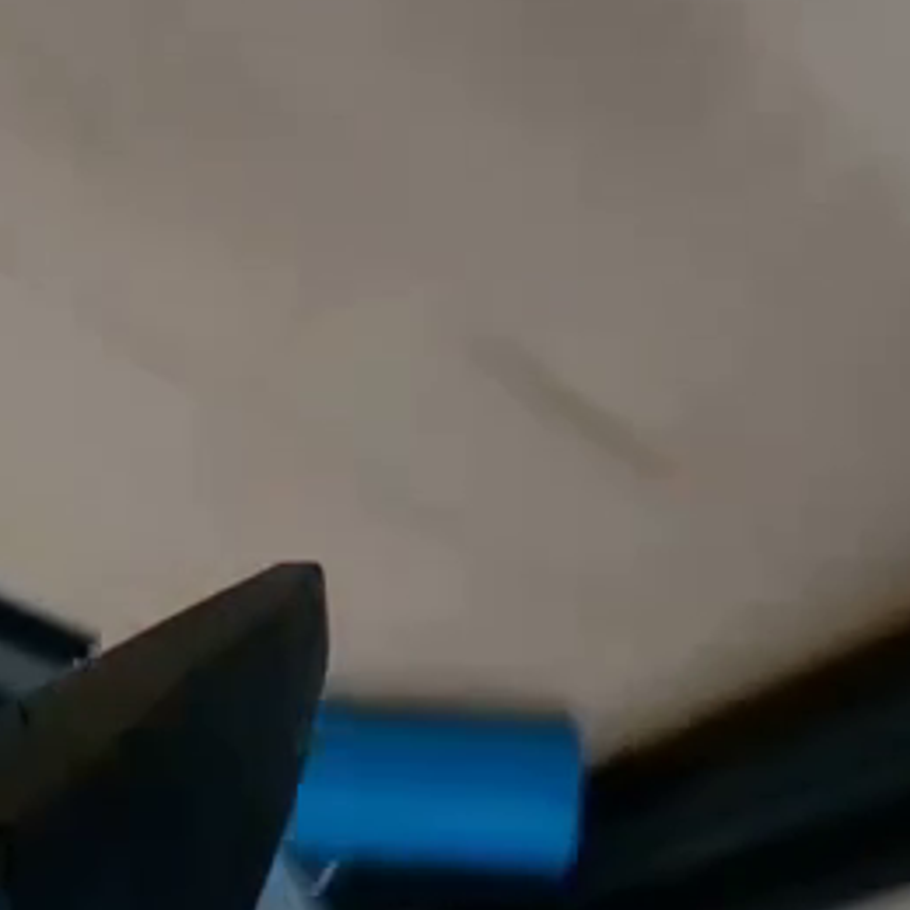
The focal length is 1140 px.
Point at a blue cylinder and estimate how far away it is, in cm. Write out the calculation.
Location: (442, 789)
Opposite edges: (432, 864), (441, 714)
Span in pixels = sqrt((441 - 432)^2 + (864 - 714)^2) = 150 px
Actual span: about 3.4 cm
Depth = focal length * actual span / span in pixels = 1140 * 3.4 / 150 = 25.8 cm
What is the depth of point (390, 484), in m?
0.208
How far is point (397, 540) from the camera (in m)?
0.220
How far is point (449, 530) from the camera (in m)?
0.216
